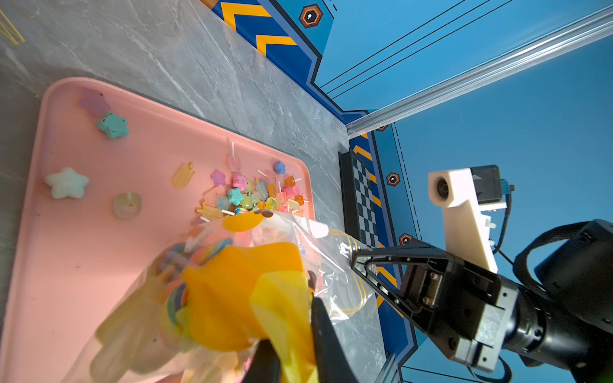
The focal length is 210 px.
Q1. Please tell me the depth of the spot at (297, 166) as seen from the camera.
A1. 17.9 in.

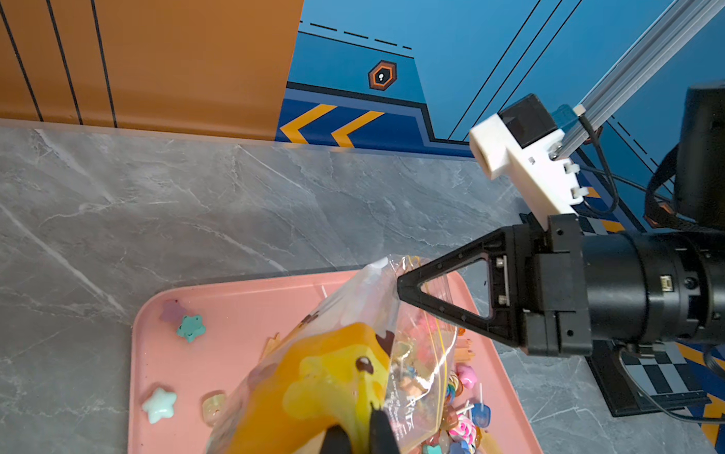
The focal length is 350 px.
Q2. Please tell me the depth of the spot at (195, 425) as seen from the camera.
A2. 11.1 in.

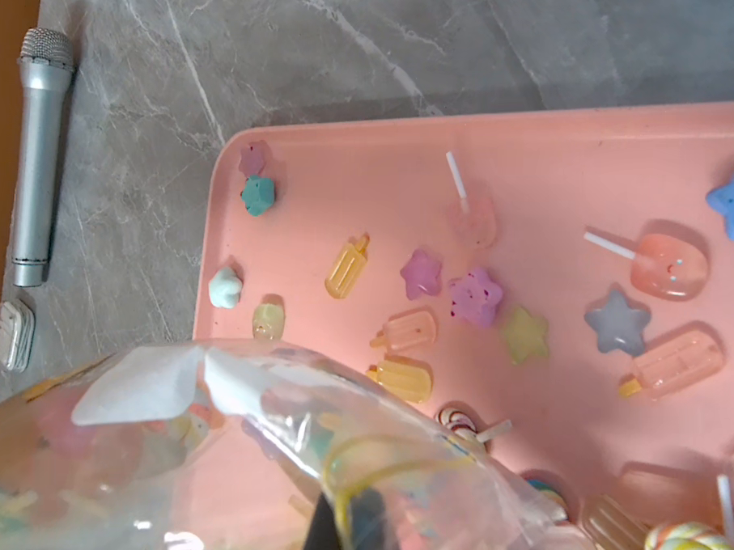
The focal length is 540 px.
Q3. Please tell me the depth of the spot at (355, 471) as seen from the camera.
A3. 3.5 in.

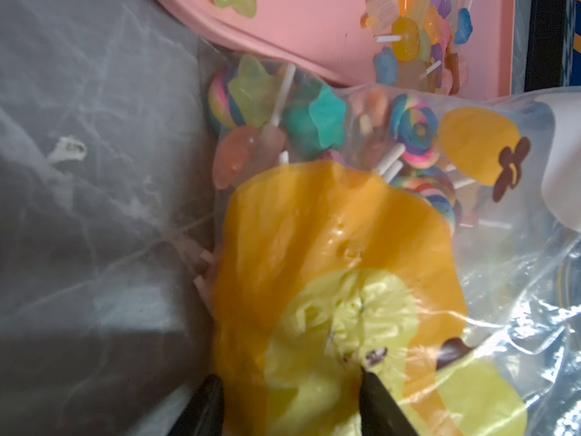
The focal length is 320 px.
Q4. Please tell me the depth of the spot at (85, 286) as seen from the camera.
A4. 3.2 in.

